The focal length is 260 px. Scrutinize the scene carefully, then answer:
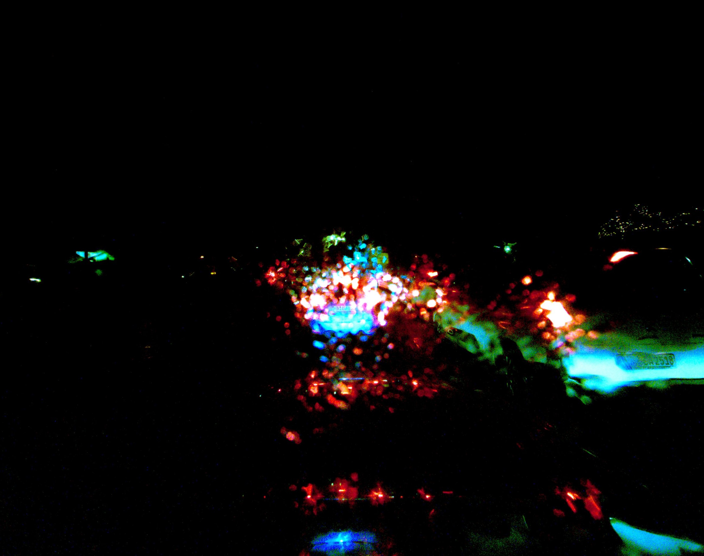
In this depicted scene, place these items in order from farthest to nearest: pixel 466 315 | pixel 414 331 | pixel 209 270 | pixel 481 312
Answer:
pixel 209 270 → pixel 414 331 → pixel 466 315 → pixel 481 312

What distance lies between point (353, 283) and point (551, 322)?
3.85 m

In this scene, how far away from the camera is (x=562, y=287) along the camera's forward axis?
8.91ft

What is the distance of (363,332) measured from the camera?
5670 mm

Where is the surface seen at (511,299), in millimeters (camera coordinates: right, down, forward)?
(1940, 280, 3314)

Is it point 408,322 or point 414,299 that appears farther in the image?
point 414,299

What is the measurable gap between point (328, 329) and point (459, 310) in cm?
267

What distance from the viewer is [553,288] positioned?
2.73 metres

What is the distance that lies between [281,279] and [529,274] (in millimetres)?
40940

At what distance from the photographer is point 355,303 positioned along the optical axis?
5766mm

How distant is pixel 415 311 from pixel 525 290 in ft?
23.1

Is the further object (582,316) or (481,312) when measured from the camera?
(481,312)

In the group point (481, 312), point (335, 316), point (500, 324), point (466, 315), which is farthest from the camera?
point (335, 316)

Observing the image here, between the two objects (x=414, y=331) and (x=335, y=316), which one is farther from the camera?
(x=414, y=331)

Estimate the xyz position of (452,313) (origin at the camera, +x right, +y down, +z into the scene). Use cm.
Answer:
(190, 73, 525)

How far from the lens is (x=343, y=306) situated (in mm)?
5703

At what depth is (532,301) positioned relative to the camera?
287 cm

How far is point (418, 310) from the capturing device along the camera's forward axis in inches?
392

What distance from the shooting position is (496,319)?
3512 mm

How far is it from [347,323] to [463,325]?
7.56ft

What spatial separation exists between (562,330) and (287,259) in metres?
63.4

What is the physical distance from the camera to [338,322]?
5666mm

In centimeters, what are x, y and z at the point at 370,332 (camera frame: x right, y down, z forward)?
(30, 118, 565)
